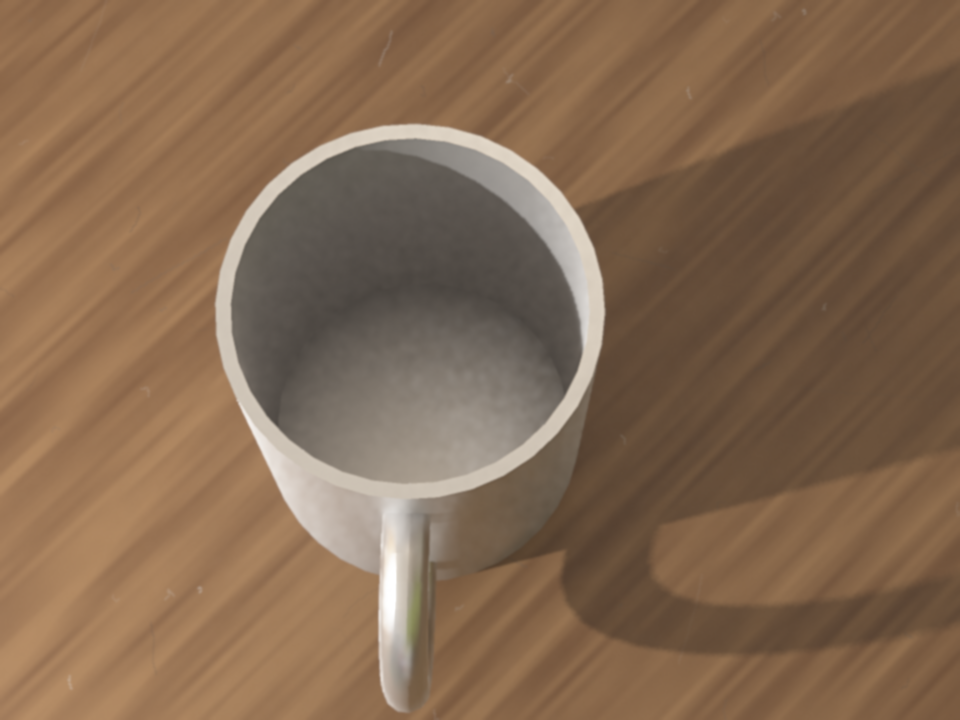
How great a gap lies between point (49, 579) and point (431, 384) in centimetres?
10.5

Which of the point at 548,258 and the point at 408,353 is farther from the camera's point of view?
the point at 408,353

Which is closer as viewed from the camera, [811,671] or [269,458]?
[269,458]

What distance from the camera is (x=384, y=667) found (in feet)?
1.443

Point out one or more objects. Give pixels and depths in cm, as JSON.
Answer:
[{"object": "mug", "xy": [413, 360], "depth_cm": 53.6}]

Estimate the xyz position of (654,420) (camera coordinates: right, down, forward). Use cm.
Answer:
(4.3, 1.5, 53.6)

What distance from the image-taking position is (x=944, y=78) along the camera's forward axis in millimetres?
558

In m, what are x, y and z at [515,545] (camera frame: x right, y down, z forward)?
(0.009, 0.045, 0.519)

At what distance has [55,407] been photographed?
53.7 centimetres

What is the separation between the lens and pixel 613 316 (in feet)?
1.781

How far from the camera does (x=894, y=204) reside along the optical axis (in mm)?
550

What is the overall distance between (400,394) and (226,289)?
110 mm

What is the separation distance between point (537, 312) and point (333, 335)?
5.4 cm

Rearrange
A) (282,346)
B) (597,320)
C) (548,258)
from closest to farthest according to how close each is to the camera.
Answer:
(597,320) < (548,258) < (282,346)

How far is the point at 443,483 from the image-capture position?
421 millimetres

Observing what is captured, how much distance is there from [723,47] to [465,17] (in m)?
0.068

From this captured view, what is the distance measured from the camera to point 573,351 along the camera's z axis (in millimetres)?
488

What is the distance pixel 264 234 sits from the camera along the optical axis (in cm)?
44.5
